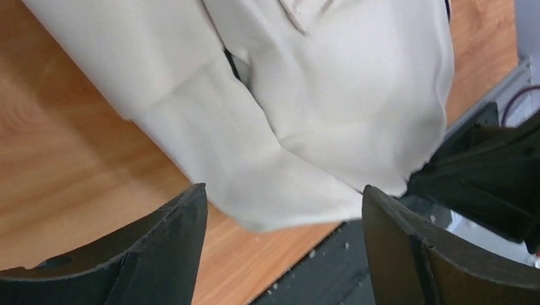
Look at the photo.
<question>how far away is point column 500, row 103 from the camera in this shot
Measure in cm. A rough figure will do.</question>
<answer>55 centimetres</answer>
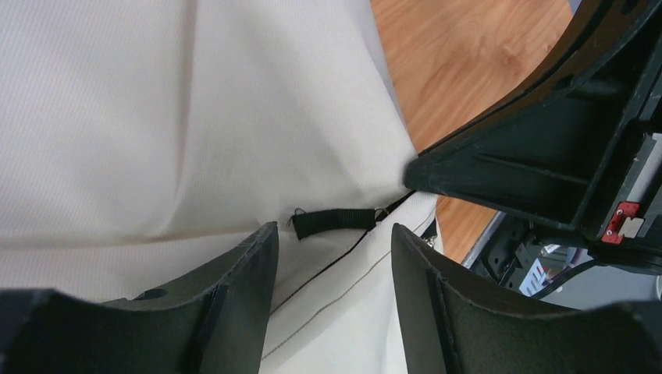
<question>how far away is point column 183, row 160 from the camera in this shot
Measure in cm. A rough figure will do.</question>
<answer>14 centimetres</answer>
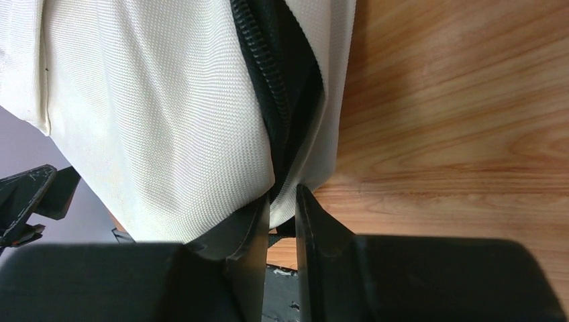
<question>how far away is point column 213, row 139 from the camera in this shot
Measure in cm. A rough figure will do.</question>
<answer>11 centimetres</answer>
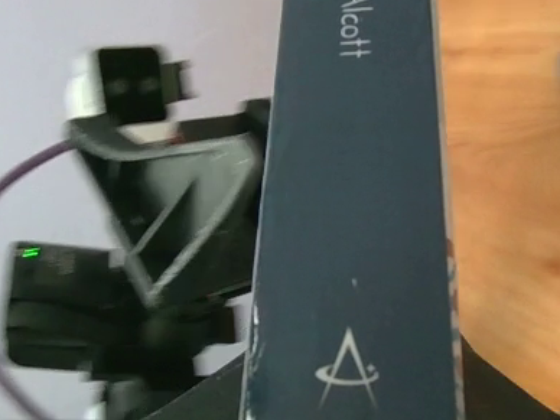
<question>how far away is point column 338, row 62 from the camera in this shot
Measure in cm. A rough figure will do.</question>
<answer>10 centimetres</answer>
